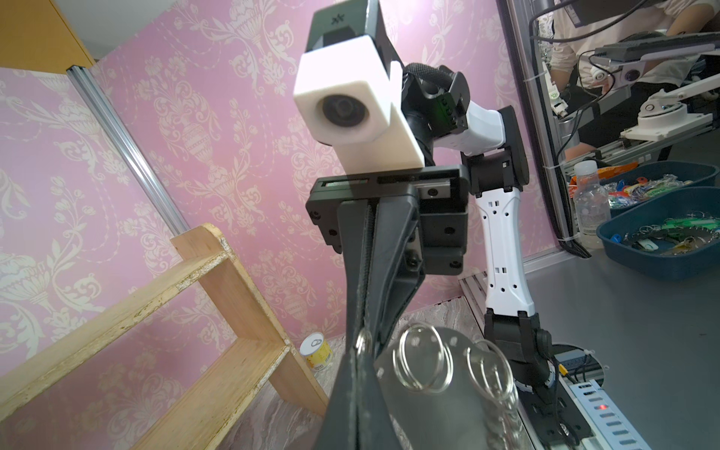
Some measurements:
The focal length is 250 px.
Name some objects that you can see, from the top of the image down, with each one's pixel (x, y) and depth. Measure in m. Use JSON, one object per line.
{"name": "clear plastic bottle", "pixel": [591, 200], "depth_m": 0.612}
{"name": "yellow tin can", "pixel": [317, 353], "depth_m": 0.700}
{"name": "wooden shelf", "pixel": [200, 419], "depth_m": 0.427}

